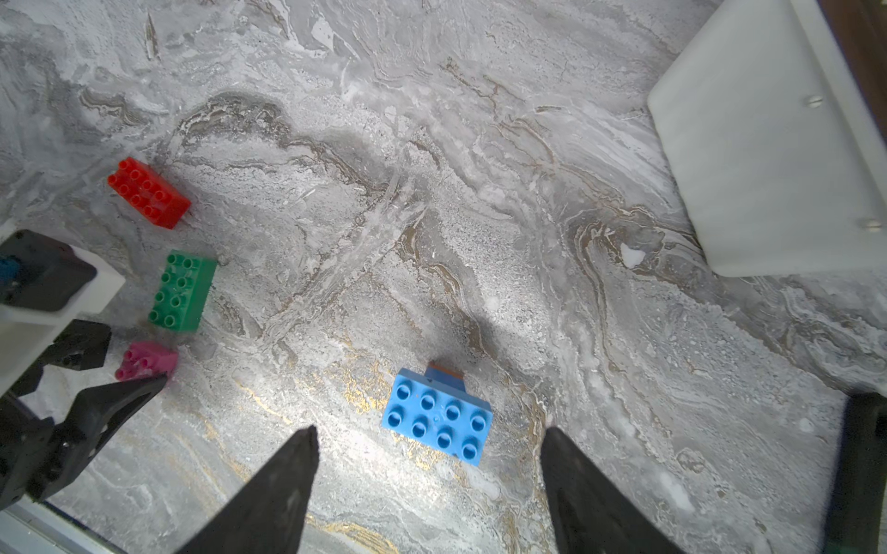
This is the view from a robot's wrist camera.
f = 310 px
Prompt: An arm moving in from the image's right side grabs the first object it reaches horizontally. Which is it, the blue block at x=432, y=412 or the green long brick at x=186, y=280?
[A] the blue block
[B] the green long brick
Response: A

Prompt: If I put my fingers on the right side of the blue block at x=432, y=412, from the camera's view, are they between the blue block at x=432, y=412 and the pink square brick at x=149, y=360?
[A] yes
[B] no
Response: B

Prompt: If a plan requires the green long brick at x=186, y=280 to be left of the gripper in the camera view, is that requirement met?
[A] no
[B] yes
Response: B

